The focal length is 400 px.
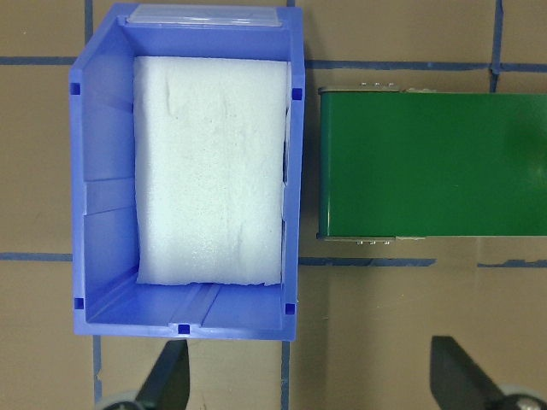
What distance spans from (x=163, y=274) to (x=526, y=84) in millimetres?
481

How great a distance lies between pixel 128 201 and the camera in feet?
1.421

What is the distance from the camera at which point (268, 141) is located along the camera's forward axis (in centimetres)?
44.2

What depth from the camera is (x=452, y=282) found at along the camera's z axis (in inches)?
19.30

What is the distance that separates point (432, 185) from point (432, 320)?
0.620 ft

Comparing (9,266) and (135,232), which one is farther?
(9,266)

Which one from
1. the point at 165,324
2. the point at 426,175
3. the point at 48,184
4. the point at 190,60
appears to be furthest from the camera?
the point at 48,184

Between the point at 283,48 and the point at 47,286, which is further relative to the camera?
the point at 47,286

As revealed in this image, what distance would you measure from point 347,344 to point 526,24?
43.9 cm

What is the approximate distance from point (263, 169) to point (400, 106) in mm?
158

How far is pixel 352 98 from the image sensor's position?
39.9 centimetres

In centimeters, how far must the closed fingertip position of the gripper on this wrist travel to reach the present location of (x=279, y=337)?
20.1

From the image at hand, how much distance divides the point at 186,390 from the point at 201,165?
1.065ft

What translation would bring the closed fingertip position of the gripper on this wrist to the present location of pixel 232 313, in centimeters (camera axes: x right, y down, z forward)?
(-5.4, 4.6, 22.5)

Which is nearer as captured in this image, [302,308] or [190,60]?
[190,60]

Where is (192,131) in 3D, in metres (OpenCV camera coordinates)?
(-0.093, -0.083, 0.442)

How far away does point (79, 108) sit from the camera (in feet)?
1.112

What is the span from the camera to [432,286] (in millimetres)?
491

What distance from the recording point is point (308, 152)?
47.4 centimetres

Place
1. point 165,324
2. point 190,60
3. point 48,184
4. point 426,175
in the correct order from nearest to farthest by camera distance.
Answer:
point 165,324
point 426,175
point 190,60
point 48,184

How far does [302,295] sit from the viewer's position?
49.1cm

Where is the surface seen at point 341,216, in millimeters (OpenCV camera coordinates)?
(68, 10, 410)

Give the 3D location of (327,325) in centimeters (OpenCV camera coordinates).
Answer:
(6.5, 14.9, 49.5)

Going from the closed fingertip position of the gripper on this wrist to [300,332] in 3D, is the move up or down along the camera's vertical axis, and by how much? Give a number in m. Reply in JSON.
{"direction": "down", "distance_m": 0.101}

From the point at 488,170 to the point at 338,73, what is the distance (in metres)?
0.197

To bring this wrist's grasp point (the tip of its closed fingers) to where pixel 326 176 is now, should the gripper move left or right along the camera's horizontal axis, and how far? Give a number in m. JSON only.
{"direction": "right", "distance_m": 0.039}

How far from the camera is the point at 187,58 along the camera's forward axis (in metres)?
0.437
